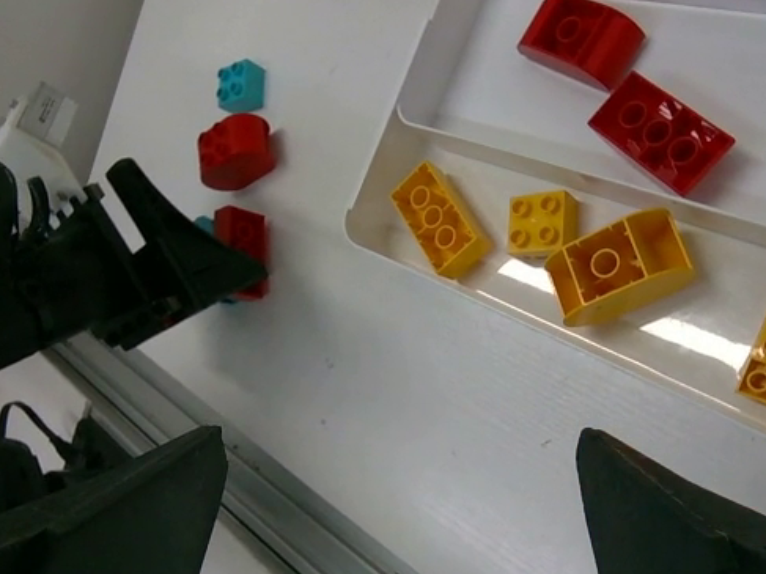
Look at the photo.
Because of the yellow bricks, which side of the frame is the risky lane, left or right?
right
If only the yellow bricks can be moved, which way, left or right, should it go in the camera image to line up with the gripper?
left
